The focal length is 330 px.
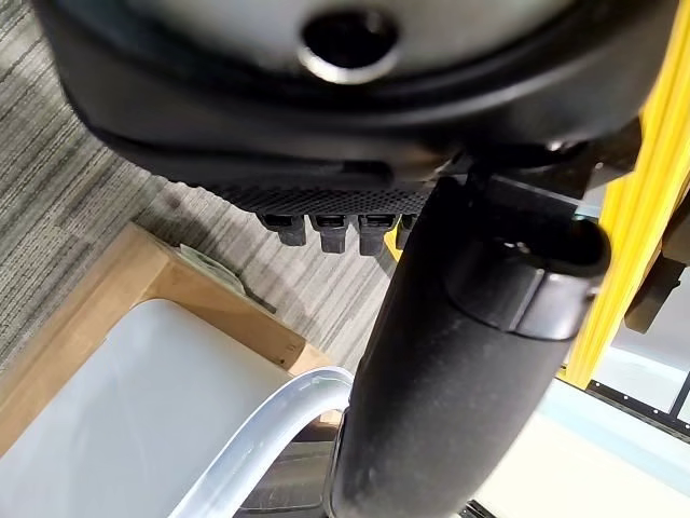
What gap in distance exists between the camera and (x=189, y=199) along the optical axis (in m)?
0.572

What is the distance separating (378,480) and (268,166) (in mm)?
84

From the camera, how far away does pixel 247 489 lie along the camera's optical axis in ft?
0.719

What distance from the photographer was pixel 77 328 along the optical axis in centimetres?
44.3

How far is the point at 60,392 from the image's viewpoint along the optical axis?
38.6 cm

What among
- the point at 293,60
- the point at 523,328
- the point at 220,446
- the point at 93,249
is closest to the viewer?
the point at 293,60

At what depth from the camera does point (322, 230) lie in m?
0.184

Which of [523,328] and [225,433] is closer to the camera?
[523,328]

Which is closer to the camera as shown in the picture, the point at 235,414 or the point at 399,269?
the point at 399,269

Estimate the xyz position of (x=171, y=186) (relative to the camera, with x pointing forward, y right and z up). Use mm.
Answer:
(544, -314, 143)

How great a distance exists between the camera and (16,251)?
1.463 feet

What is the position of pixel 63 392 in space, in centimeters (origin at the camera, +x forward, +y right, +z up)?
(38.4, -35.1, -14.1)

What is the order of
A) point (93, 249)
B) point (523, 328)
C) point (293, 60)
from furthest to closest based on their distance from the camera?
point (93, 249) → point (523, 328) → point (293, 60)

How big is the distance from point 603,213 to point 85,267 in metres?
0.695

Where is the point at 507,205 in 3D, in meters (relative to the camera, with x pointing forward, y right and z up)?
(0.061, 0.027, 0.012)

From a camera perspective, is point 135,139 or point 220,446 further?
point 220,446

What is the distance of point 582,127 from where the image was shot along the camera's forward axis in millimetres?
51

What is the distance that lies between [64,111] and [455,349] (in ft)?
1.980

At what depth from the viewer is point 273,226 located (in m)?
0.154

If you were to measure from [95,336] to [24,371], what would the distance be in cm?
14.9

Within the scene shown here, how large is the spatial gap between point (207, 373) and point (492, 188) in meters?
0.301

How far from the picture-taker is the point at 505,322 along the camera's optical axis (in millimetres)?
64
